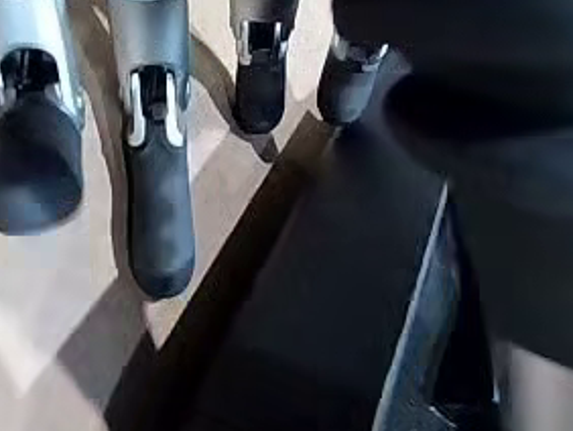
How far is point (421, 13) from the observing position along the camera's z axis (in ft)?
0.190

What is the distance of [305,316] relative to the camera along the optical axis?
144mm

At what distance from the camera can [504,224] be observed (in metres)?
0.064

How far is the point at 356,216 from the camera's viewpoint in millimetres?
165

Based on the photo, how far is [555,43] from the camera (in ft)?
0.173

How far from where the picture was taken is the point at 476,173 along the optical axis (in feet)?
0.199

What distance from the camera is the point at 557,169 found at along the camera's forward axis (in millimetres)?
57

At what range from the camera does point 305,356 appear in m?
0.135

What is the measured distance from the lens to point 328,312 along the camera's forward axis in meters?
0.144
